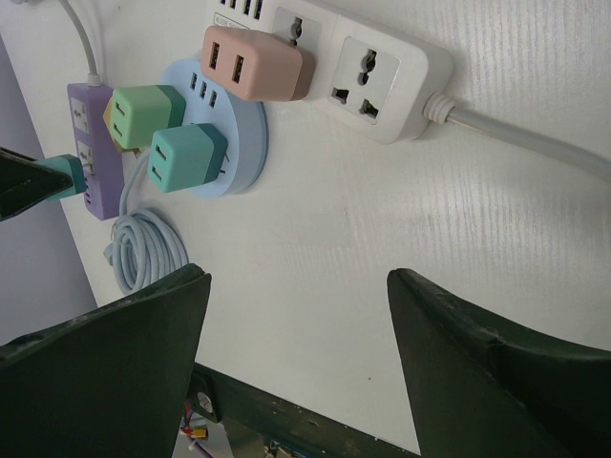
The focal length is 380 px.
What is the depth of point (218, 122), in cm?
26.6
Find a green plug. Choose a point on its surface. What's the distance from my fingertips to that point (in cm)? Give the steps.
Where the fingertips would meet: at (296, 273), depth ~ 14.9 cm
Green plug: at (143, 110), depth ~ 26.0 cm
Forward = object depth - fingertip depth = 26.0 - 14.9 = 11.1 cm
Right of the fingertips ~ -10.9 cm
Down from the fingertips ~ -10.0 cm
Distance = sqrt(forward**2 + right**2 + down**2) = sqrt(11.1**2 + (-10.9)**2 + (-10.0)**2) = 18.5 cm
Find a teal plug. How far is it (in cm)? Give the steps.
Pixel: (187, 153)
Edge pixels: (149, 164), (226, 148)
Size in the image = sqrt((226 - 149)**2 + (164 - 148)**2) = 79 px
Actual size ~ 5.4 cm
Distance from the camera = focal length * actual size / size in the image = 380 * 5.4 / 79 = 26.0 cm
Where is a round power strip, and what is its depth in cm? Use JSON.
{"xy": [241, 119], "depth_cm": 25.7}
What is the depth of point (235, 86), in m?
0.180
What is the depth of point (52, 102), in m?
0.520
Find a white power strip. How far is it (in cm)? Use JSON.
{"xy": [378, 73], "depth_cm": 18.0}
